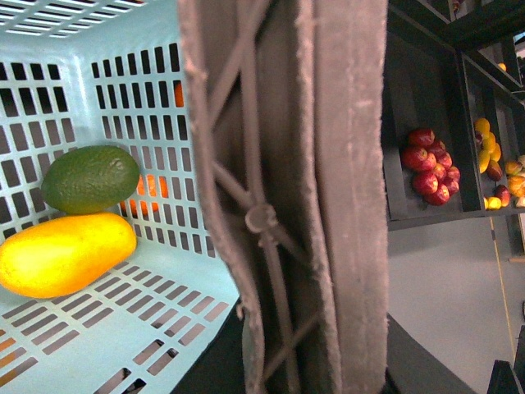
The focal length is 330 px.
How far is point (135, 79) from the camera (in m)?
0.274
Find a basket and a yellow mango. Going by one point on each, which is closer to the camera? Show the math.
Basket: pixel (92, 75), depth ~ 29.5 cm
Yellow mango: pixel (50, 260), depth ~ 24.4 cm
Comparison: 24.4 < 29.5
Answer: yellow mango
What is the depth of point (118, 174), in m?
0.279
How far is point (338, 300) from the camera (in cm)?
7.3
